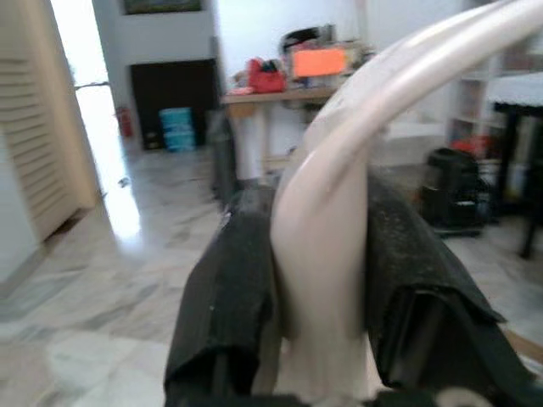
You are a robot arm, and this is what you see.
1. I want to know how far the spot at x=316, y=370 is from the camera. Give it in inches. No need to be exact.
3 inches
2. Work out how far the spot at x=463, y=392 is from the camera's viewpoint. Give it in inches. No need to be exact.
3 inches
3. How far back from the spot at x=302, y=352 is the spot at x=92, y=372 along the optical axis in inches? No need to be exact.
36 inches
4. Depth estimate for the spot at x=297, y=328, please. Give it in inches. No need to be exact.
3 inches
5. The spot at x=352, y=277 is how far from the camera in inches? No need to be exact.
3 inches
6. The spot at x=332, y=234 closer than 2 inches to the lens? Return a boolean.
false
